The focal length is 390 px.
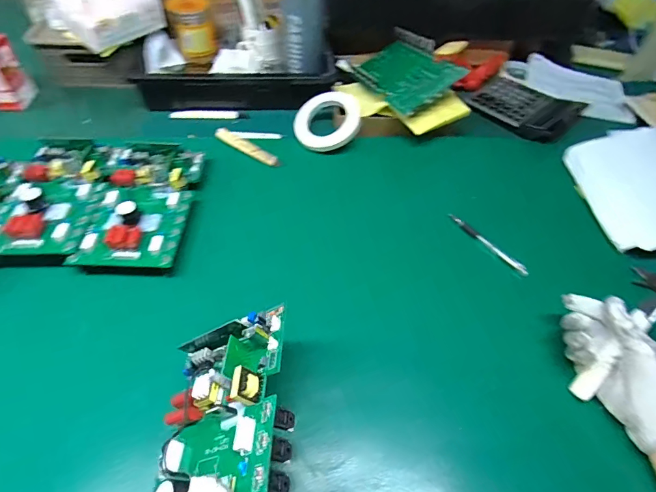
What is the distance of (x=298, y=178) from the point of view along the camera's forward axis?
657 mm

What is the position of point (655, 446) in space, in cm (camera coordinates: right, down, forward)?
(30.9, 18.9, 36.5)

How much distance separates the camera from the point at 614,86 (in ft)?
2.83

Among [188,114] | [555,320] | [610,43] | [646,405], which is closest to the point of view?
[646,405]

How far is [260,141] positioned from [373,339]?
391mm

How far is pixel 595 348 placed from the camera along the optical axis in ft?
1.41

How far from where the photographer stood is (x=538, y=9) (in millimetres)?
1021

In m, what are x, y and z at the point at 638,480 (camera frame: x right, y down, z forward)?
(0.302, 0.228, 0.375)

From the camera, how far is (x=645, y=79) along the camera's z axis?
971 millimetres

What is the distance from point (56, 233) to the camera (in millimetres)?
479

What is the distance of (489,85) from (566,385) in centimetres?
65.6

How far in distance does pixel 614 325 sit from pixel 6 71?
99.2 cm

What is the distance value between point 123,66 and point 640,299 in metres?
0.92

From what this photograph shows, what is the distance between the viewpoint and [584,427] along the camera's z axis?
41.0 centimetres

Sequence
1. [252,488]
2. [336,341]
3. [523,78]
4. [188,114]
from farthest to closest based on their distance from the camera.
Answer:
[523,78]
[188,114]
[336,341]
[252,488]

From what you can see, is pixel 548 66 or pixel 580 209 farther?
pixel 548 66

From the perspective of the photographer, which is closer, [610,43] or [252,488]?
[252,488]

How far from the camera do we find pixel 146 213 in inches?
20.29

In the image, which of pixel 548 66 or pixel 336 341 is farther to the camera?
pixel 548 66

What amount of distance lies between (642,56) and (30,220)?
1354mm

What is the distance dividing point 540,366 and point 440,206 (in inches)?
11.06

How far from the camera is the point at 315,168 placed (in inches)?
26.12

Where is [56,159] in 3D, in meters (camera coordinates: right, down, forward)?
(-0.400, -0.127, 0.570)
